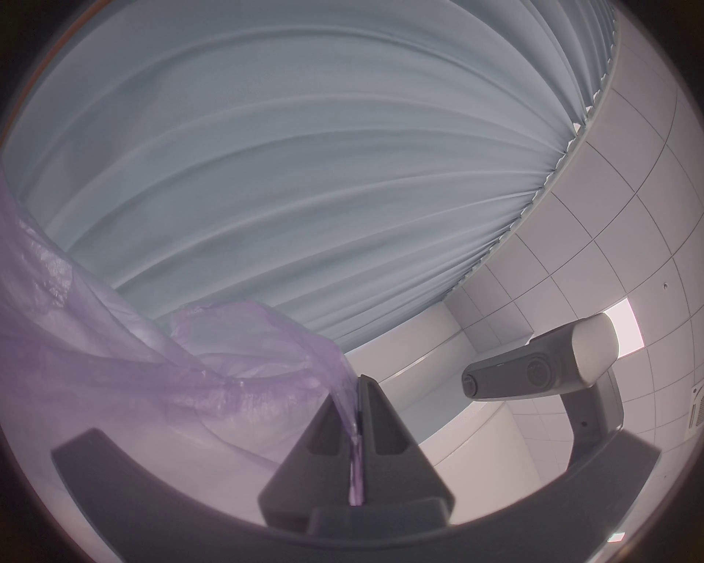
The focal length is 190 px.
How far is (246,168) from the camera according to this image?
0.299 meters

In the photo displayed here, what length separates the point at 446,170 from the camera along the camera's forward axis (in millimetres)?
499

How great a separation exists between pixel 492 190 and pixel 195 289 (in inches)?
48.91

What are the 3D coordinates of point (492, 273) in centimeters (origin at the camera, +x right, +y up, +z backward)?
(165.7, 10.5, -192.0)

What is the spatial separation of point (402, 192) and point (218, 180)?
499mm

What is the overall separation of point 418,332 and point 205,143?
9.120 ft

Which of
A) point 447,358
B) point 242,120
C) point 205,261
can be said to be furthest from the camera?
point 447,358

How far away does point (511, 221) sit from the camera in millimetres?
1340

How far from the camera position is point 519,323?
5.853 feet

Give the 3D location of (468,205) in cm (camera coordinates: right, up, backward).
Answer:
(52.2, 34.5, -73.9)

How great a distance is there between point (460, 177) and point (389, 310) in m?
1.194

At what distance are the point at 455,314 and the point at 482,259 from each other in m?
1.082

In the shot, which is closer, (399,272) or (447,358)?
(399,272)

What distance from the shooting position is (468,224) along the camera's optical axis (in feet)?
3.028

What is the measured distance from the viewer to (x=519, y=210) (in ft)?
4.006

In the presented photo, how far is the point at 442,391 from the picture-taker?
6.678 feet

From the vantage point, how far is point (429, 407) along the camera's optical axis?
1794 millimetres

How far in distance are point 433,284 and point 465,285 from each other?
108.7 centimetres

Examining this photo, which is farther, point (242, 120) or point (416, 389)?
point (416, 389)

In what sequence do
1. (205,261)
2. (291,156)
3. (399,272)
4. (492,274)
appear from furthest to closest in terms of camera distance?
(492,274), (399,272), (205,261), (291,156)

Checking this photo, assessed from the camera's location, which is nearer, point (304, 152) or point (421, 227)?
point (304, 152)

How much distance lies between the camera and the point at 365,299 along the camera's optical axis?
110.8 cm

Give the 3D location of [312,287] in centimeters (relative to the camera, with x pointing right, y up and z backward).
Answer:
(-14.6, -2.1, -70.2)
